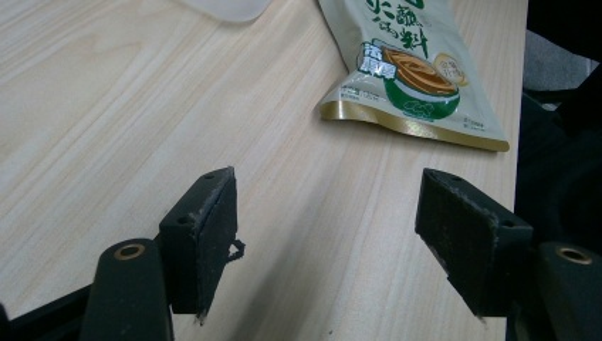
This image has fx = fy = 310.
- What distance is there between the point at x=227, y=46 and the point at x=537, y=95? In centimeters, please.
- The vector from the point at x=227, y=46 to the point at x=537, y=95 has a length of 152.5 centimeters.
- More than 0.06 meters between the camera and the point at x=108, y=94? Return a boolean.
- True
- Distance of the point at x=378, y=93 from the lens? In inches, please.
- Along the camera's viewing axis, the point at x=378, y=93 is 6.8 inches out.
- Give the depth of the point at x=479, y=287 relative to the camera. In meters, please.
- The depth of the point at x=479, y=287 is 0.071 meters.
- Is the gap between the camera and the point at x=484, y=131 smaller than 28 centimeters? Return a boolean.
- True
